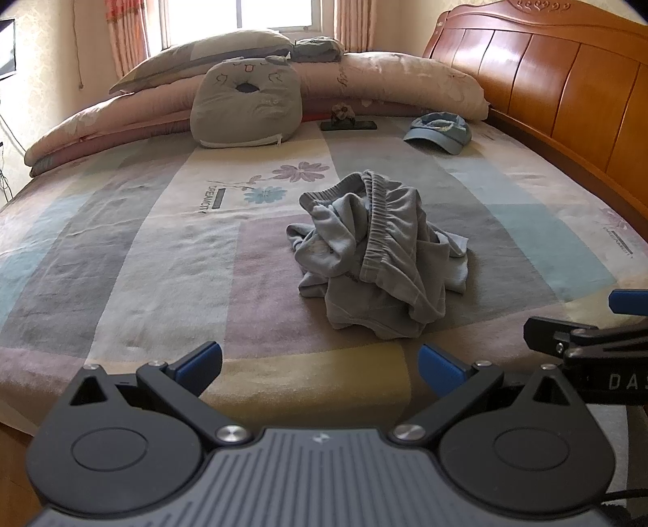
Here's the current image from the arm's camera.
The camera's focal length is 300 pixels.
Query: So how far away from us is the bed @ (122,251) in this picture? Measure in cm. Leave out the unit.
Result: 38.1
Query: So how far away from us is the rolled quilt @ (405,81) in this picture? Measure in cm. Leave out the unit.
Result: 83.2
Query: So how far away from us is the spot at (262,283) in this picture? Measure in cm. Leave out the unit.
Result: 33.6
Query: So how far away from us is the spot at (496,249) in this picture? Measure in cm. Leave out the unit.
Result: 37.9
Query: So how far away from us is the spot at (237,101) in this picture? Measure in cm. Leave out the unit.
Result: 68.0
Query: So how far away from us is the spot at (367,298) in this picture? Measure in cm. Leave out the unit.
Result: 25.9
